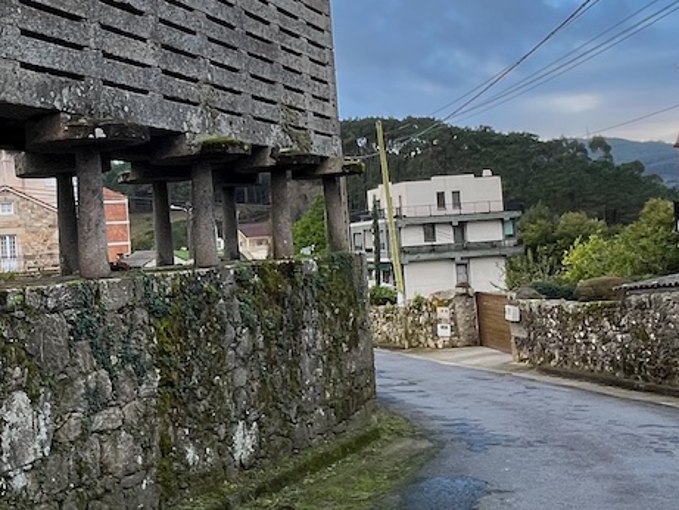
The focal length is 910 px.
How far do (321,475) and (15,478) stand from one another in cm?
493

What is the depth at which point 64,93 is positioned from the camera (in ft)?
22.3

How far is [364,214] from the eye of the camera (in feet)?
263

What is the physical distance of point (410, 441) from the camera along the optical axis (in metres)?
12.8

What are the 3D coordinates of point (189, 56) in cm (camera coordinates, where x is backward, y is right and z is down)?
(-912, -154, -203)

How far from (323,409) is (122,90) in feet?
17.9

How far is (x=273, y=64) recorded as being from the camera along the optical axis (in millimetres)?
11420

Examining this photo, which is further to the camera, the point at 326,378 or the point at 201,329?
the point at 326,378

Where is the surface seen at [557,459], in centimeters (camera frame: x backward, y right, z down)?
(-1148, 248, 238)

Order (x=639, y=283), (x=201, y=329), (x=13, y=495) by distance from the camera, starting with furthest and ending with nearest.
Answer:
1. (x=639, y=283)
2. (x=201, y=329)
3. (x=13, y=495)

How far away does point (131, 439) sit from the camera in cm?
722

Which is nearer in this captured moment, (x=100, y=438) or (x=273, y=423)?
(x=100, y=438)

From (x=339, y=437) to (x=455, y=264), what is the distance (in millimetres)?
45983

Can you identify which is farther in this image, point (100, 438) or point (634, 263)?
point (634, 263)

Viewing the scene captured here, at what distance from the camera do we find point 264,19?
11282 millimetres

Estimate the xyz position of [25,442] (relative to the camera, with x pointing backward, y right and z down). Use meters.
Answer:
(-5.96, -2.12, 1.27)

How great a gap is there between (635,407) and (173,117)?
1144 centimetres

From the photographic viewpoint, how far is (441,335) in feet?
111

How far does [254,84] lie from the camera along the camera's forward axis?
1073 centimetres

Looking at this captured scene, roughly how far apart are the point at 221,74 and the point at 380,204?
185 ft

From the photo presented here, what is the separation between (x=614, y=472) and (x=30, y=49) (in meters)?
7.65

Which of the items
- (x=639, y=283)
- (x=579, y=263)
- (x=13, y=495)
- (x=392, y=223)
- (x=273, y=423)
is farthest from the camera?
(x=579, y=263)

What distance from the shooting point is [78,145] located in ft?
23.8
